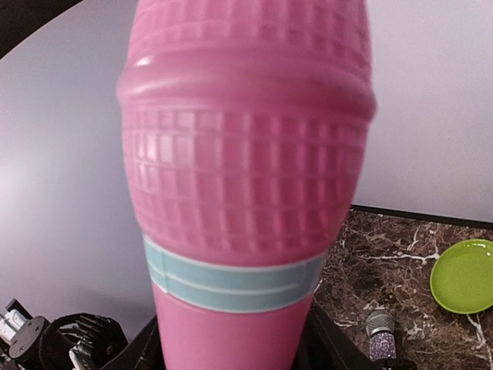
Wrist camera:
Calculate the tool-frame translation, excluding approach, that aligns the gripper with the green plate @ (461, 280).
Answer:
37 centimeters to the right / 19 centimeters down
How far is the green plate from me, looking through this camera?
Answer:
32 centimeters
